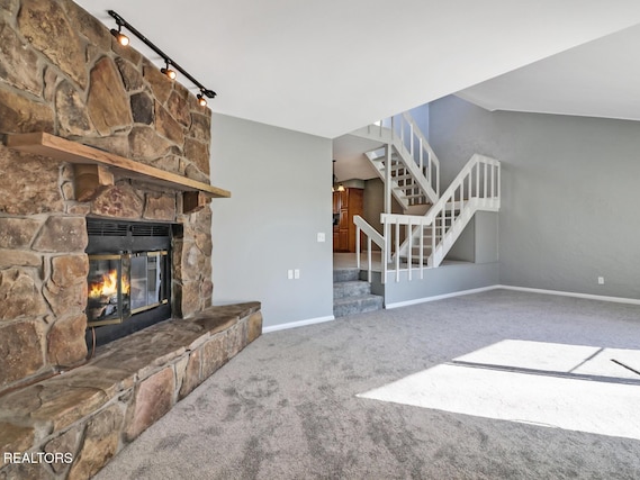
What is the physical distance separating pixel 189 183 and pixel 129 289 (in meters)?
0.87

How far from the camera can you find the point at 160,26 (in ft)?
6.61

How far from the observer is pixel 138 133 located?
2.34m

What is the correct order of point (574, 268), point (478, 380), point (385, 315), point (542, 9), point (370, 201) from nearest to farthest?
point (542, 9) < point (478, 380) < point (385, 315) < point (574, 268) < point (370, 201)

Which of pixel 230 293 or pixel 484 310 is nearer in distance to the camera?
pixel 230 293

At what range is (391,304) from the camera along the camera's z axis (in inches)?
194

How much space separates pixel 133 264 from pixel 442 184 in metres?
7.09

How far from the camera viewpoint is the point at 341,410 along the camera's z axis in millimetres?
2066

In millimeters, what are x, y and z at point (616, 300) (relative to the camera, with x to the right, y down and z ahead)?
(4961, 1014, 5233)

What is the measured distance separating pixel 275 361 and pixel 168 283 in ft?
3.79

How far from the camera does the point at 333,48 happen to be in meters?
2.25

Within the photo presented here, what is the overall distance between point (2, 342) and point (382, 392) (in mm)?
2151

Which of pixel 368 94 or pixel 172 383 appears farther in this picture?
pixel 368 94

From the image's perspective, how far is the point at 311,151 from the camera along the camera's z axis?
13.5ft

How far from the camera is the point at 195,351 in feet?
7.78

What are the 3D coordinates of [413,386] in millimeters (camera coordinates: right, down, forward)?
(701, 1092, 2395)

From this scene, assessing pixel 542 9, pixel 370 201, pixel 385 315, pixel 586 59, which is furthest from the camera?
pixel 370 201

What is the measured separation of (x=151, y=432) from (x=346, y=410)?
114 centimetres

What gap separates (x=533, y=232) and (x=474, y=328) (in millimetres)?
3583

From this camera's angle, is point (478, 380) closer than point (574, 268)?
Yes

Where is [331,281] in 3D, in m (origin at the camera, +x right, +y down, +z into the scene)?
(0.16, 0.56, 4.33)

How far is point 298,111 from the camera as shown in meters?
3.39

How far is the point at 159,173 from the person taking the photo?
82.4 inches
